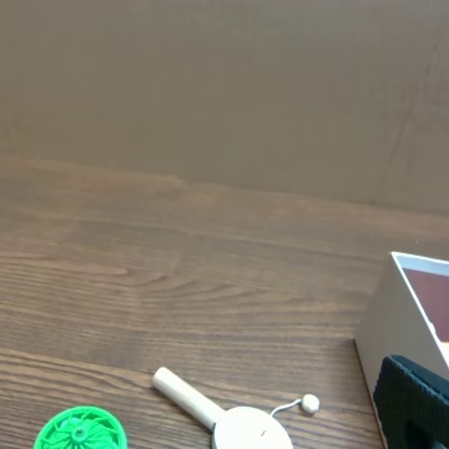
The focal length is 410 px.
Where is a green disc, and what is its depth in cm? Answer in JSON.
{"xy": [85, 428], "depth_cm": 23.3}
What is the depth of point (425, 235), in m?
0.541
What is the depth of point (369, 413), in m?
0.290
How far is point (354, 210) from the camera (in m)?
0.588
